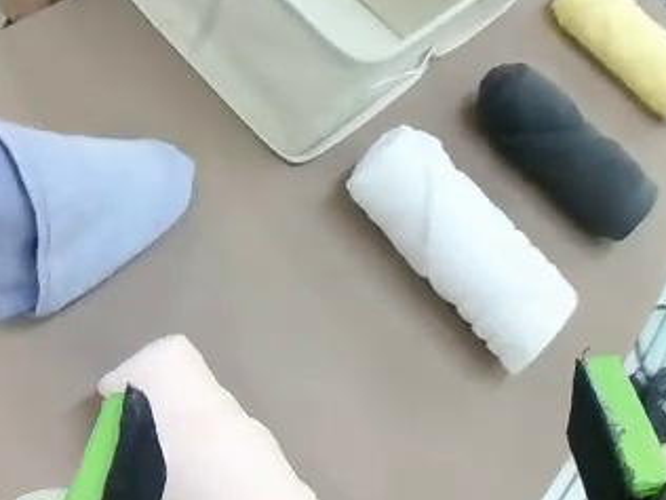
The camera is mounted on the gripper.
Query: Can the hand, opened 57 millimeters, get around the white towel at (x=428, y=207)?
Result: nope
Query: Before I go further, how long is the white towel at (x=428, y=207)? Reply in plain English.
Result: 214 millimeters or so.
